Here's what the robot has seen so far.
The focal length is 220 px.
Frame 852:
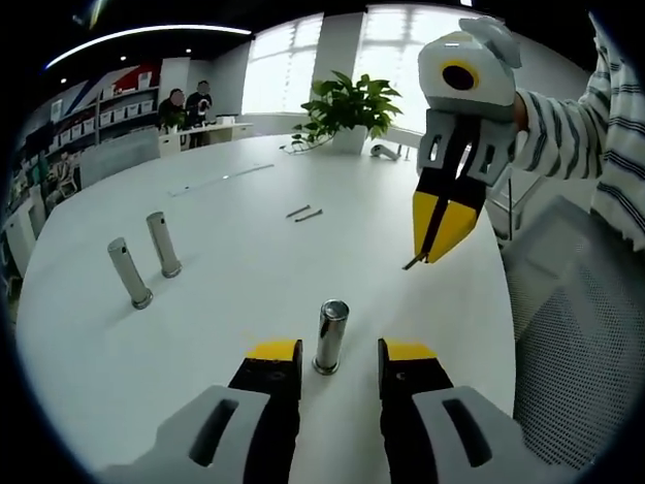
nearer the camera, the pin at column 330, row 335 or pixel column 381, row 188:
The pin at column 330, row 335
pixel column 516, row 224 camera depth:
115.4 cm
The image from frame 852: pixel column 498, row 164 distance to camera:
10.8 cm
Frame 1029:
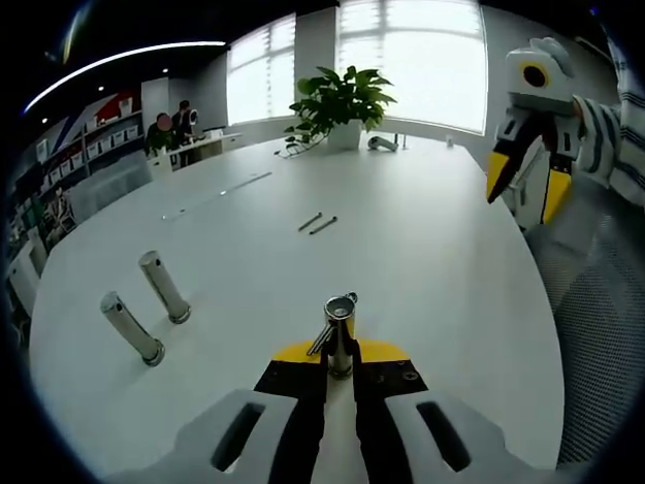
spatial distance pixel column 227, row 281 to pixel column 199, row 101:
523.4 cm
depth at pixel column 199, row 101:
350.2 cm
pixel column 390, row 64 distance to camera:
173.2 cm
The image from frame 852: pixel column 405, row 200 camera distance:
43.6 cm
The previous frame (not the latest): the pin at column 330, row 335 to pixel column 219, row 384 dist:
8.6 cm
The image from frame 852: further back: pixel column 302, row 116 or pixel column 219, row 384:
Pixel column 302, row 116
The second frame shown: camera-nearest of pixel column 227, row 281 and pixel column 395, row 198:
Pixel column 227, row 281
